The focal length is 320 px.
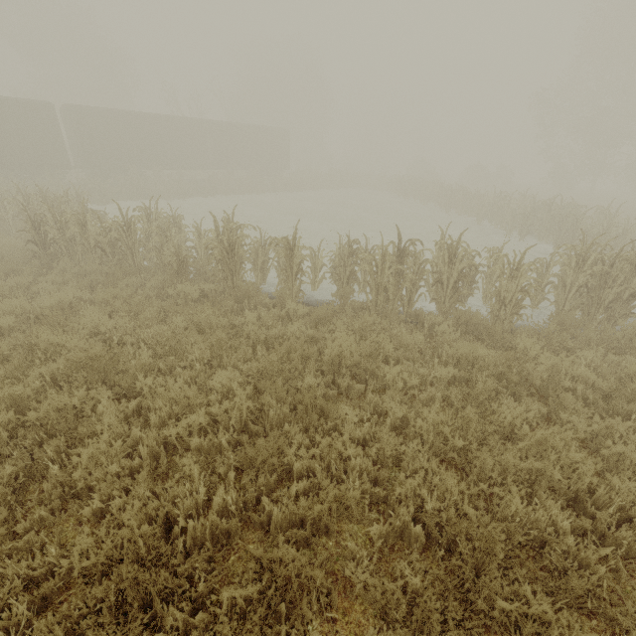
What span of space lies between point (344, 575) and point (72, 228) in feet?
29.8

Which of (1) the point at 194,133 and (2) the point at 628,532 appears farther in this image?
(1) the point at 194,133

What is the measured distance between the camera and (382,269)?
261 inches

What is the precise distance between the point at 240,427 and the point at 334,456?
4.37 ft

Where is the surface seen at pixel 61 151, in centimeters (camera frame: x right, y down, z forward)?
(-1660, -1076, 2055)

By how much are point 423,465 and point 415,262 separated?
178 inches

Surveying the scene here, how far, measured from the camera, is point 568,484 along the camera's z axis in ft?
11.0

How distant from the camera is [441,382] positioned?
16.5 feet

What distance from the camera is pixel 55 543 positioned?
271 centimetres

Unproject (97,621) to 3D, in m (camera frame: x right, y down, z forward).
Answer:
(-1.52, 2.10, 2.20)

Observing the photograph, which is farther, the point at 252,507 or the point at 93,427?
the point at 93,427

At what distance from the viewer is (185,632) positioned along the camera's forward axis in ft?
7.59

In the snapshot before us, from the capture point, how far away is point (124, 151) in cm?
2298

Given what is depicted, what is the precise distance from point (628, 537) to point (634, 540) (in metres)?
0.06

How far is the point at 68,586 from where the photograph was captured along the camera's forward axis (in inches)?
104

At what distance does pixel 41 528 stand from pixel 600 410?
22.6ft

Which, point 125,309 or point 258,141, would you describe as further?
point 258,141

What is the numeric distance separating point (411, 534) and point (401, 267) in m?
4.91

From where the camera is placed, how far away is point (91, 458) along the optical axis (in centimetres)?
329

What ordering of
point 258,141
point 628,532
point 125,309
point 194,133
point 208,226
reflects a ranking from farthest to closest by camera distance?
1. point 258,141
2. point 194,133
3. point 208,226
4. point 125,309
5. point 628,532

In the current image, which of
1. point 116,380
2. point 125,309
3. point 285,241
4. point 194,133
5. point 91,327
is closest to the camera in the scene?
point 116,380

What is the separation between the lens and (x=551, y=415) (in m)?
4.59

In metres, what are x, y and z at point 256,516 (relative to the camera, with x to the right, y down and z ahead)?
(-0.58, 1.89, 3.03)
